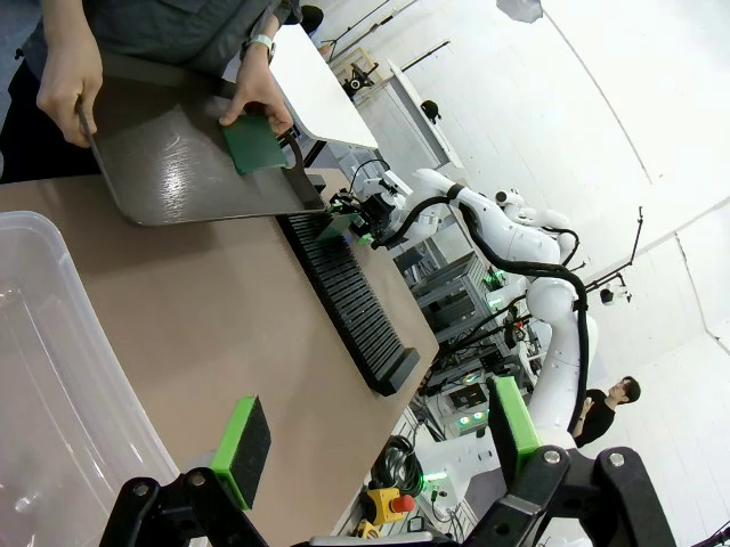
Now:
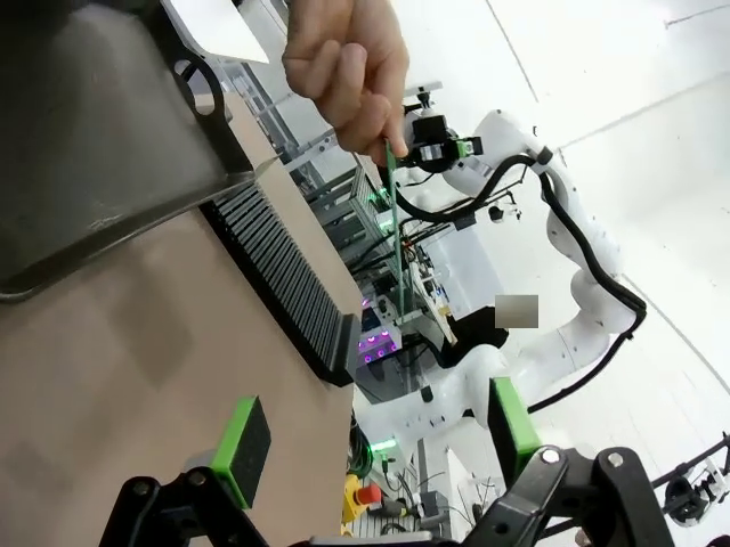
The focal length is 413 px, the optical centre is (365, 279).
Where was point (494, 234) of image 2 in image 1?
[607, 318]
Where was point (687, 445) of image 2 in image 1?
out of view
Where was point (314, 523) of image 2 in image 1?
[325, 480]
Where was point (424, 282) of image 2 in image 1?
[530, 360]
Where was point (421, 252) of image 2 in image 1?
[531, 332]
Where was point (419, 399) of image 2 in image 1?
[473, 437]
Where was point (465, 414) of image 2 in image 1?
hidden
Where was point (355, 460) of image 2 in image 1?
[405, 483]
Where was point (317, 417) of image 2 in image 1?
[357, 412]
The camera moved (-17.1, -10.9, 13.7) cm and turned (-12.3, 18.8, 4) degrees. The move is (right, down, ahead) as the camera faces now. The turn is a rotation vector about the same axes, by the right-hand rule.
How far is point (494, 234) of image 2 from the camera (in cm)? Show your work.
Same point in image 1: (607, 318)
Lens distortion: too large to triangulate
Estimated depth ~ 441.7 cm
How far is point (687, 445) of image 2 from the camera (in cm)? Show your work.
Same point in image 1: out of view, so can't triangulate
Estimated depth ~ 214.4 cm
